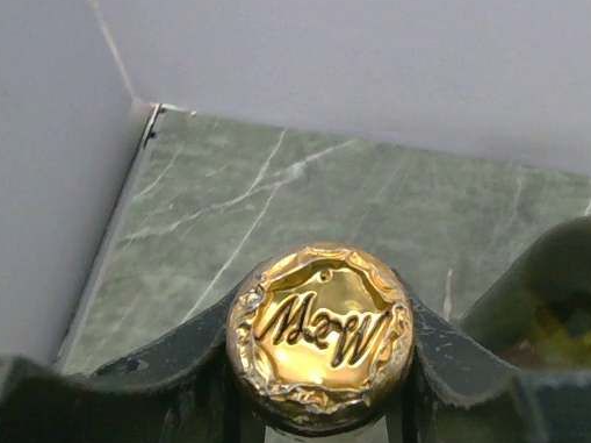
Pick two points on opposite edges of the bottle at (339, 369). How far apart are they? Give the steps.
Actual size ≈ 2.9 cm
Edge pixels: (233, 369), (408, 369)
Size in pixels = 408 − 233 = 175 px
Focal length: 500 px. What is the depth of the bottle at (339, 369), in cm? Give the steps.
Depth = focal length × actual size ÷ size in pixels = 500 × 2.9 ÷ 175 = 8.3 cm
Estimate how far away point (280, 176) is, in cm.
45.3
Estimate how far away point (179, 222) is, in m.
0.43
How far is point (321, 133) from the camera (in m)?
0.48
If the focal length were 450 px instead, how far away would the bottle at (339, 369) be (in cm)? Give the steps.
Depth = focal length × actual size ÷ size in pixels = 450 × 2.9 ÷ 175 = 7.5 cm
